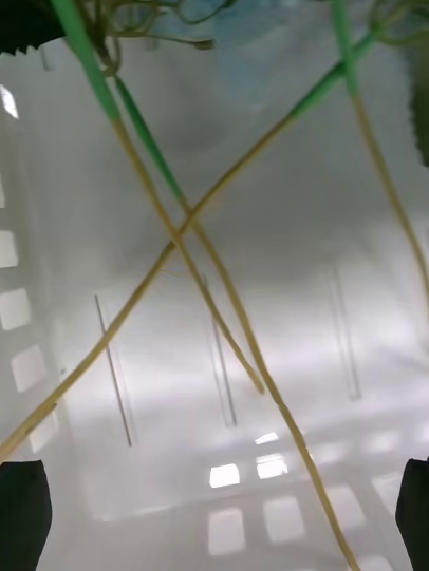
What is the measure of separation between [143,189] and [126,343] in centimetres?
7.4

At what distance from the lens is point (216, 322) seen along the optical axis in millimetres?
198

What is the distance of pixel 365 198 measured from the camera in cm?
19.3

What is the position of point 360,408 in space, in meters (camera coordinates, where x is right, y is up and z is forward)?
(0.071, -0.060, 0.200)

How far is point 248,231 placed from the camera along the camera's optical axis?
0.195 m

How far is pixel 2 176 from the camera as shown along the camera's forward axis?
0.638 feet

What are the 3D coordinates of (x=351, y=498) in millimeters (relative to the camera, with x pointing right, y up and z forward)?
(62, -96, 188)

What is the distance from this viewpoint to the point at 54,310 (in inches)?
7.84

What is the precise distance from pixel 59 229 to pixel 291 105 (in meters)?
0.124

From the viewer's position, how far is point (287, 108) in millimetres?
191

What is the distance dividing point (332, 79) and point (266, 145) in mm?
44

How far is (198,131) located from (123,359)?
114 millimetres

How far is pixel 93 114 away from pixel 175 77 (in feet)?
0.139

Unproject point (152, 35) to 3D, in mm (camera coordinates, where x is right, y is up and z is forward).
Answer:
(-29, 118, 190)

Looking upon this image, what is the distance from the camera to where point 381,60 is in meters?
0.187

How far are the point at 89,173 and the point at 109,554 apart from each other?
0.567 ft

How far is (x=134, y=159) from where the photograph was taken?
0.193m

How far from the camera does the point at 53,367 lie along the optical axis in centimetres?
20.1
